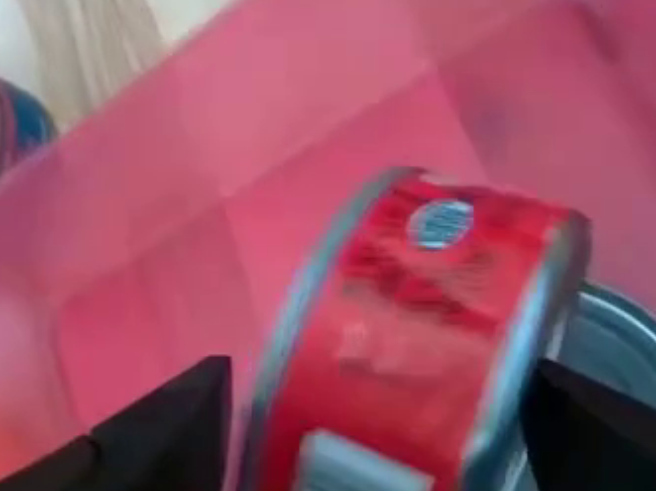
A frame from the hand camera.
the red can located at (415, 389) distance from viewpoint:
0.08 meters.
the red can located at (415, 389) to the point at (486, 434) straight line:
0.01 meters.
nearer item, the point at (157, 295) vs the point at (476, 84):
The point at (476, 84).
camera range to the point at (94, 224):
0.22 meters.
